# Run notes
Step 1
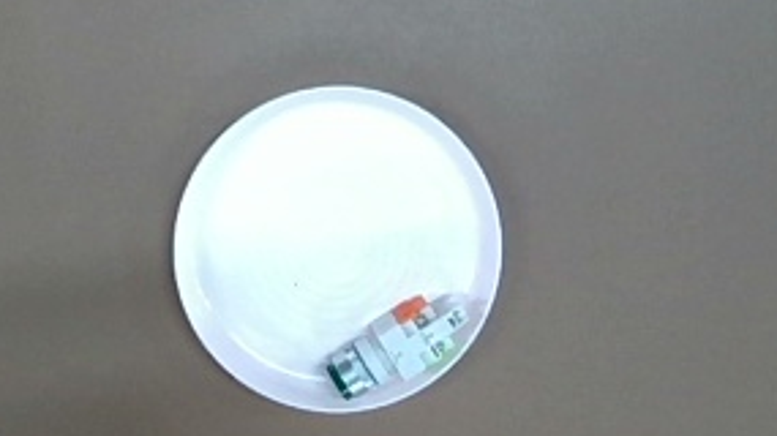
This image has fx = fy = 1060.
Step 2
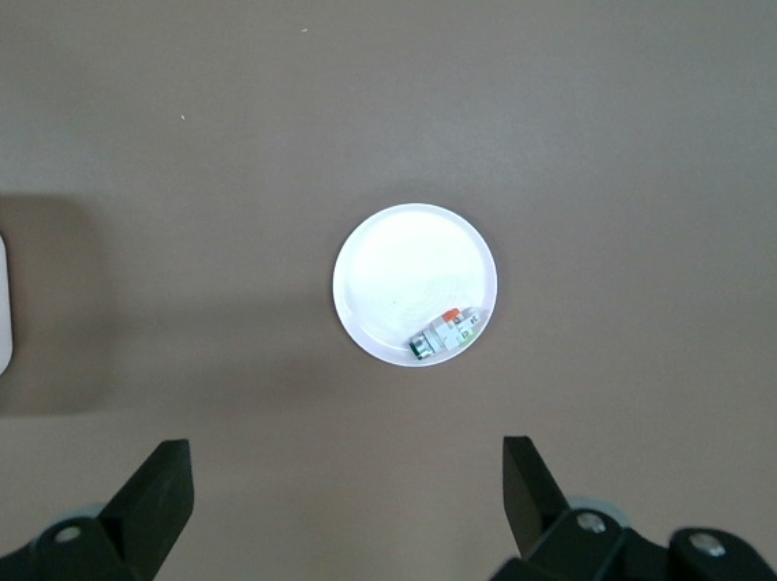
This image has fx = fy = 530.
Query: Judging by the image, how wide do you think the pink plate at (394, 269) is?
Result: The true width of the pink plate at (394, 269) is 0.185 m.
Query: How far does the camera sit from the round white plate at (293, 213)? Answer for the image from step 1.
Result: The camera is separated from the round white plate at (293, 213) by 0.608 m.
